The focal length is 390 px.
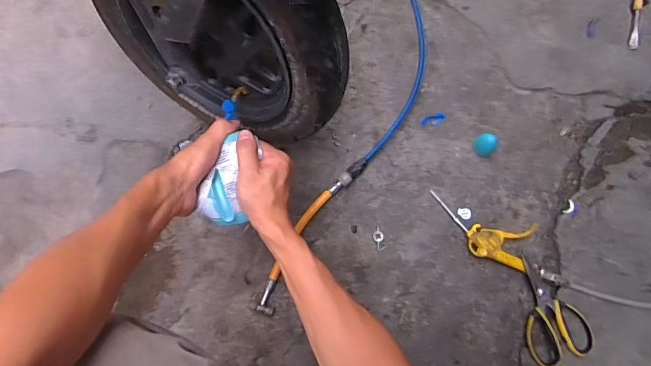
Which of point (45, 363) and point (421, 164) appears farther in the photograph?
point (421, 164)

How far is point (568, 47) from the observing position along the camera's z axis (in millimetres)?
785

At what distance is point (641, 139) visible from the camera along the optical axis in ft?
2.411

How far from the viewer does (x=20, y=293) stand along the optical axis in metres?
0.279

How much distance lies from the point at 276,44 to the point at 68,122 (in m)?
0.560

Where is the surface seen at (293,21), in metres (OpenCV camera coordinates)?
(-0.035, -0.177, 0.422)

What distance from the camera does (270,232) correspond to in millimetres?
486

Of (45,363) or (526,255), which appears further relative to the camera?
(526,255)

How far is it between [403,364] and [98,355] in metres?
0.296

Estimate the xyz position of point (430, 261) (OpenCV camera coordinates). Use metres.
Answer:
(0.189, 0.141, 0.711)

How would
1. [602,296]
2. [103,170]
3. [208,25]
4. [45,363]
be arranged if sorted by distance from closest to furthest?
[45,363], [208,25], [602,296], [103,170]

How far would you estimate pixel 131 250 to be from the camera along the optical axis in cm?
37.5

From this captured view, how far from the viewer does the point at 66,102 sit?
78.8cm

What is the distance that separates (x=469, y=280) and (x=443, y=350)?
12.8 centimetres

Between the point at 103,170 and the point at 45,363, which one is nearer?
the point at 45,363

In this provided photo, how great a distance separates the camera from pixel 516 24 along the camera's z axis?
31.87 inches

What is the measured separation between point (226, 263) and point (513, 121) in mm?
616

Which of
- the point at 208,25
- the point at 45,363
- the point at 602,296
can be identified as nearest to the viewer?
the point at 45,363

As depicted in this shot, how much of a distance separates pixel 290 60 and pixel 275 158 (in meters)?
0.124

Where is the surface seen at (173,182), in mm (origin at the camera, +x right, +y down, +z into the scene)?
(-178, -1, 456)

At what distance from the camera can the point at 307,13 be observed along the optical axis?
0.416 metres

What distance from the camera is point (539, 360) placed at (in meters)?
0.662

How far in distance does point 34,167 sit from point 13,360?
66.6 cm
